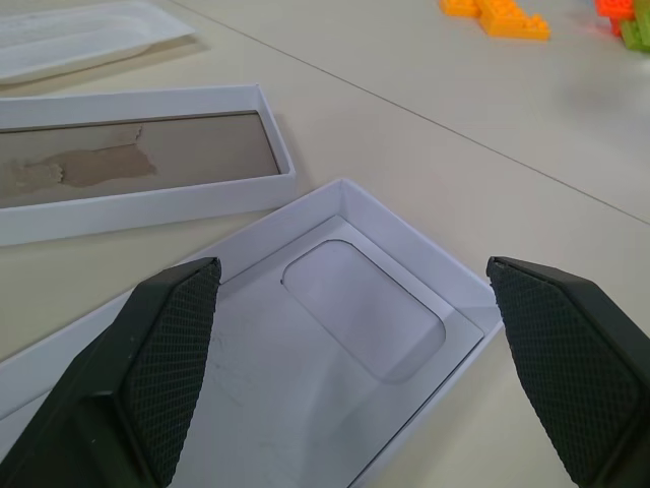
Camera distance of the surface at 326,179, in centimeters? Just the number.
22.0
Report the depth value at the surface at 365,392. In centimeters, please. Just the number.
14.6
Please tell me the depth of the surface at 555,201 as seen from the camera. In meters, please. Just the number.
0.229
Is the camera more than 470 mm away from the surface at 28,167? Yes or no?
No.
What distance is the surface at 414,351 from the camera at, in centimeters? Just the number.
15.8
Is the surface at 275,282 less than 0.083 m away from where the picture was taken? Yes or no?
No.
